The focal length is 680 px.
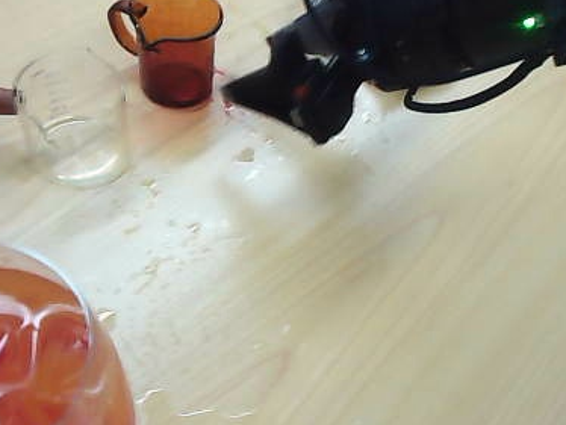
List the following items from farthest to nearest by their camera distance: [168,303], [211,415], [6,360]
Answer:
[168,303], [211,415], [6,360]

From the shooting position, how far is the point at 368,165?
1.578 feet

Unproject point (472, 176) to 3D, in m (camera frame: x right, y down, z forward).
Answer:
(0.137, -0.027, 0.488)

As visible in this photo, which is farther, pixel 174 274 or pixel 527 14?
pixel 174 274

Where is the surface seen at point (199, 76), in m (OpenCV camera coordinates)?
(-0.056, -0.092, 0.474)

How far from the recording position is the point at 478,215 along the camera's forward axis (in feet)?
1.527

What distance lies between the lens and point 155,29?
46.7 cm

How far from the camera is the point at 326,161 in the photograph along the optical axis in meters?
0.478

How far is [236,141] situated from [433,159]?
142 millimetres

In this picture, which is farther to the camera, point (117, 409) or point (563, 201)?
point (563, 201)

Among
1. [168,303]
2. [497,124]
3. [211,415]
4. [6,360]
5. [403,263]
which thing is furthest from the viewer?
[497,124]

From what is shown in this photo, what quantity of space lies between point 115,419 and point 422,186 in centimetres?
33.2

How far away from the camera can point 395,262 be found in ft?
1.424

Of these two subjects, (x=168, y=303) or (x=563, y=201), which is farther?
(x=563, y=201)

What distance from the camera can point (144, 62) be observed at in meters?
0.468

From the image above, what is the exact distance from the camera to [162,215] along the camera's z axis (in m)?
0.434

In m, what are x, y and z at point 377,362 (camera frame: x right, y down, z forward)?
(0.054, 0.086, 0.391)

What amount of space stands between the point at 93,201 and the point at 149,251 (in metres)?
0.050

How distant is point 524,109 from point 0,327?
0.455m

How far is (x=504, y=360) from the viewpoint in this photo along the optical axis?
0.401 meters

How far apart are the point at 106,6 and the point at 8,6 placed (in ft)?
0.223

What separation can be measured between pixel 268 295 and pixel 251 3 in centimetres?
27.4

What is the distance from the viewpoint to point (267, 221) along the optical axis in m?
0.441
